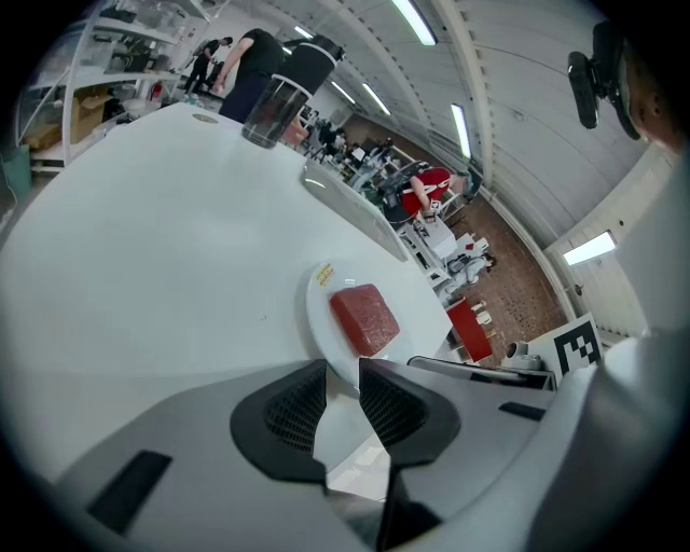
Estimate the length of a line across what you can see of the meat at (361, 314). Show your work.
Actual span ≈ 6.3 cm
Edge pixels: (346, 288), (382, 348)
Span in the image = √((382 − 346)² + (348 − 288)²) = 70 px
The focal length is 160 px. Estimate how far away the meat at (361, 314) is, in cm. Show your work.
Depth = focal length × actual span / span in the image = 160 × 6.3 / 70 = 14.4 cm
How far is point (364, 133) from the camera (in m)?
4.733
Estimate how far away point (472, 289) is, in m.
2.958
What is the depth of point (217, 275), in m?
0.096
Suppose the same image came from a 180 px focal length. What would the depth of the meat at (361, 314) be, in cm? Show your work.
Depth = focal length × actual span / span in the image = 180 × 6.3 / 70 = 16.2 cm
